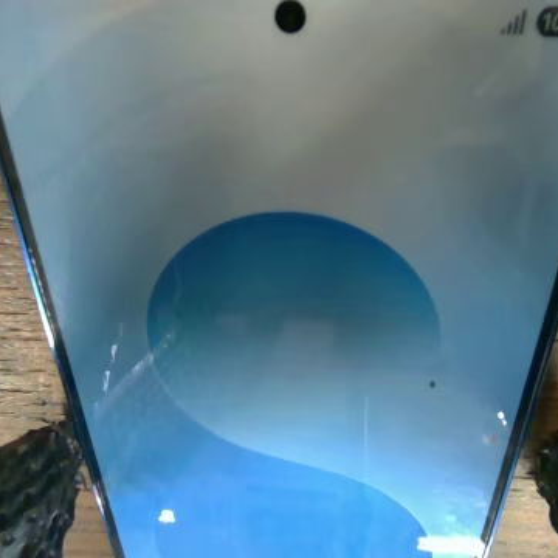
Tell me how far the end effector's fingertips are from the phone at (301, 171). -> roughly 2.2 inches
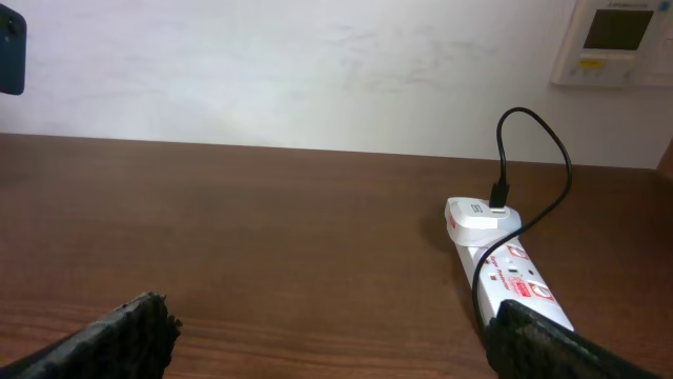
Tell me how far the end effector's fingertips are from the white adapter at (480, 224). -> roughly 11.4 inches
